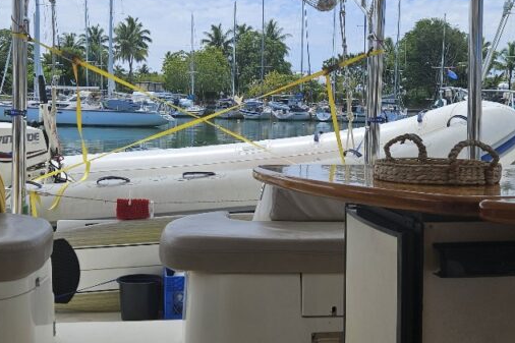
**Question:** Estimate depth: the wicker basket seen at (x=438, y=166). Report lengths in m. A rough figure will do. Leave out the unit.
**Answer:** 2.1

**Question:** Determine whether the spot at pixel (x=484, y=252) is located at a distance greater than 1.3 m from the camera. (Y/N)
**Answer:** Y

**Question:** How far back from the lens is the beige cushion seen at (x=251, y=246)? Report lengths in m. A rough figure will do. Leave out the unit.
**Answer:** 2.8

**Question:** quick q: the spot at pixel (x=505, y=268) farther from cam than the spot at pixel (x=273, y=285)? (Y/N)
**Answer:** N

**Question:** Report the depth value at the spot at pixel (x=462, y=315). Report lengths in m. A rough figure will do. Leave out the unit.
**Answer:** 1.9

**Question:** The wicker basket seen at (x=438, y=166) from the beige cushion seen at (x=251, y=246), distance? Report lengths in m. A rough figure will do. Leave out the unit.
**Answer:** 0.9

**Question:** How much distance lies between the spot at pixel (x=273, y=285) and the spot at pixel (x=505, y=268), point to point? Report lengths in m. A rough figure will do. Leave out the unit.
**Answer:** 1.1

